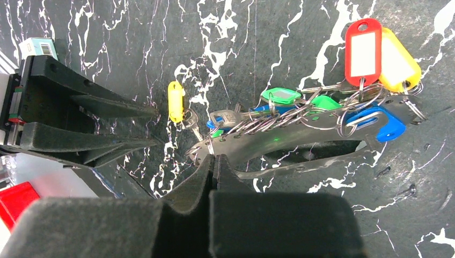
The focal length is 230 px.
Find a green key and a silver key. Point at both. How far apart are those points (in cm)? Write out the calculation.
Green key: pixel (291, 95), depth ≈ 16.5 cm
Silver key: pixel (233, 117), depth ≈ 16.3 cm
Gap across the image ≈ 4.5 cm
Depth gap = 16.5 - 16.3 = 0.2 cm
Total distance = √(gap across the image² + depth gap²) = √(4.5² + 0.2²) = 4.5 cm
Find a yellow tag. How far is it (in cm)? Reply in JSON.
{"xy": [402, 70], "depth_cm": 13.3}
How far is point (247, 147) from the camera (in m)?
0.168
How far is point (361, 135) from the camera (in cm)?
15.6
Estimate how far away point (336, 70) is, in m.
0.181
